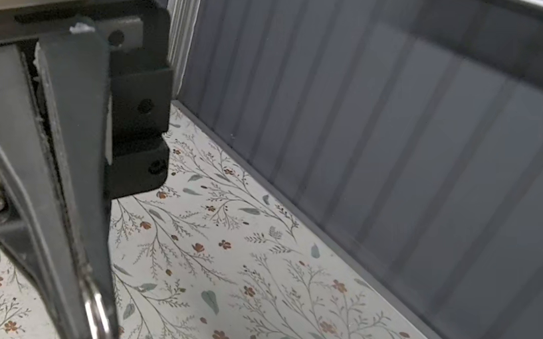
> What's the depth of the spot at x=338, y=60 in this frame? Tell me briefly.
70.2cm or so.
> Is the spot at x=481, y=182 nearer the camera than the spot at x=1, y=12 is? Answer yes or no.
no
> Work out how far the spot at x=279, y=247 is from the camera's viewpoint. Tell me briefly.
It's 65.7cm away.
